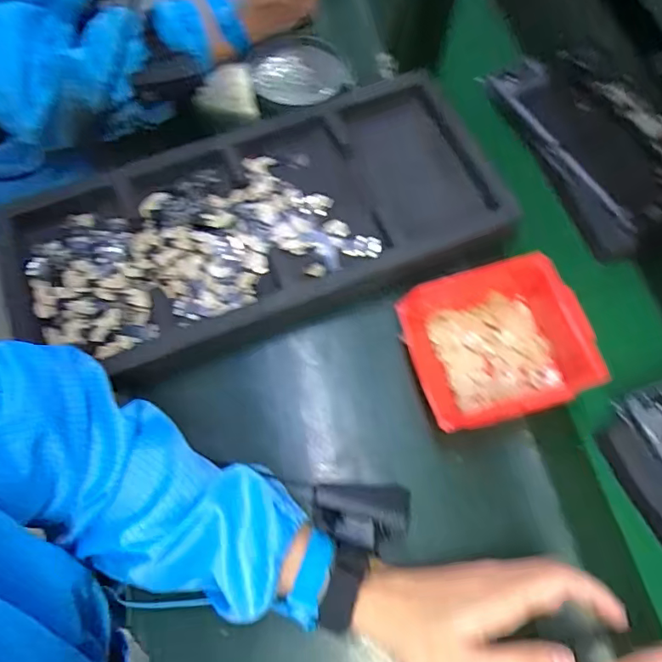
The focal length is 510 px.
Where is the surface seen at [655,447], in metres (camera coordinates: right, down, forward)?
(0.272, 0.098, 0.424)

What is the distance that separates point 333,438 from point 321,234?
8.06 inches

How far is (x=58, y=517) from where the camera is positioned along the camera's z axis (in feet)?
1.173

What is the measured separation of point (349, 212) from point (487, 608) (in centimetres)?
37.3

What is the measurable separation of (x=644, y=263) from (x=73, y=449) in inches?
21.10

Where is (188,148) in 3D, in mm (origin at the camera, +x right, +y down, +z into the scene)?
(-153, -196, 558)

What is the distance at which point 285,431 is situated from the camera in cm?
44.7

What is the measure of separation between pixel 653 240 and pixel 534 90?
234mm

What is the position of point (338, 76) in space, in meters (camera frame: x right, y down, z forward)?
(0.009, -0.311, 0.636)

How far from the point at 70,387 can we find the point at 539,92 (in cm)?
59.2

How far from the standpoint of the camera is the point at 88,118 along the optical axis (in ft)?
1.861

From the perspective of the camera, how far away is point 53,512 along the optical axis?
0.347 m

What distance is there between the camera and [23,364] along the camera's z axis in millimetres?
347

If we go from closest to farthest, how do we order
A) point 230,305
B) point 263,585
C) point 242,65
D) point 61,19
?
point 263,585 < point 230,305 < point 61,19 < point 242,65

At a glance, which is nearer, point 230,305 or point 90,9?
point 230,305

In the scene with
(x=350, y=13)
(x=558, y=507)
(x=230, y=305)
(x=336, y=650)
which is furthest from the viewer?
(x=350, y=13)

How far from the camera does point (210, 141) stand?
0.554 meters

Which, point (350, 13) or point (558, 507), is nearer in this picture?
point (558, 507)

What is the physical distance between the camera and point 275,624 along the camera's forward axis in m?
0.392

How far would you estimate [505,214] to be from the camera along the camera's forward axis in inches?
20.15

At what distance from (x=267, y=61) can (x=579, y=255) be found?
43.5cm

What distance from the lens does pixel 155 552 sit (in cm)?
33.5

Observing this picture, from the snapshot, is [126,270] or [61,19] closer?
[126,270]
